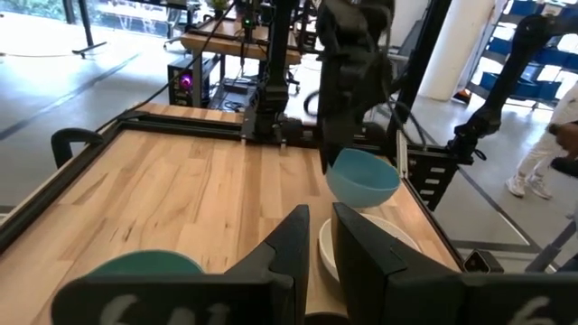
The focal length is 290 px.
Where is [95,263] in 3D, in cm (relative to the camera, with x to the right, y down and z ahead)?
(-28.5, 14.1, 41.9)

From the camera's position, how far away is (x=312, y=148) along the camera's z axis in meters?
0.836

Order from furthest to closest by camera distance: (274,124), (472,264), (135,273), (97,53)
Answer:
(97,53) > (274,124) > (472,264) > (135,273)

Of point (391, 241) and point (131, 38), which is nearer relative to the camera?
point (391, 241)

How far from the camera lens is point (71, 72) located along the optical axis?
294.4cm

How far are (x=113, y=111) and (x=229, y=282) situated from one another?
2.861m

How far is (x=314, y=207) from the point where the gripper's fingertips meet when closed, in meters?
0.508

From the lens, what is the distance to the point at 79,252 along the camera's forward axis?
42.9 cm

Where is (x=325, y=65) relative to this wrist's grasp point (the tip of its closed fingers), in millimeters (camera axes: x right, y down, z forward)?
(44, -181, 363)

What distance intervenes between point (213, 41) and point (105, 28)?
3.123m

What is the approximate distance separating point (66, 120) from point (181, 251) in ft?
7.702

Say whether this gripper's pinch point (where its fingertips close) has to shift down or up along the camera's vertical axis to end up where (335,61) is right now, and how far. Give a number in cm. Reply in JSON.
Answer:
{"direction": "up", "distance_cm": 18.1}

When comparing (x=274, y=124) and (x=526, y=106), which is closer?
(x=274, y=124)

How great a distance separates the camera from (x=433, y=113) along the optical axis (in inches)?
155.88

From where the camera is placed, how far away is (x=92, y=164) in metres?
0.605

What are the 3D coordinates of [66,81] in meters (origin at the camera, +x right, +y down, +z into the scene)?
(-2.137, -0.797, 2.741)

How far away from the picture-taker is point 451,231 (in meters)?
2.008

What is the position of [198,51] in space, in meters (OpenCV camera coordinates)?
(-0.585, -0.711, 1.819)

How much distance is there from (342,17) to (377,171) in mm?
314

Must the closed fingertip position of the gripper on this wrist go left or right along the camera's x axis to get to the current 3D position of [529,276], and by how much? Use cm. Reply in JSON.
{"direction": "right", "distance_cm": 1.9}

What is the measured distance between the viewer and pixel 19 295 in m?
0.365

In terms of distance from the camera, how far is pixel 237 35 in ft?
6.474

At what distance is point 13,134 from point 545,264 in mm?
3027

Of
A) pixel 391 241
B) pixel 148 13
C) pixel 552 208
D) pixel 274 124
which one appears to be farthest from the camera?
pixel 148 13

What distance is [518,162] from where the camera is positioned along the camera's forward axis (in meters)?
3.199

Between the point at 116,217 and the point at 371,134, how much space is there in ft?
2.216
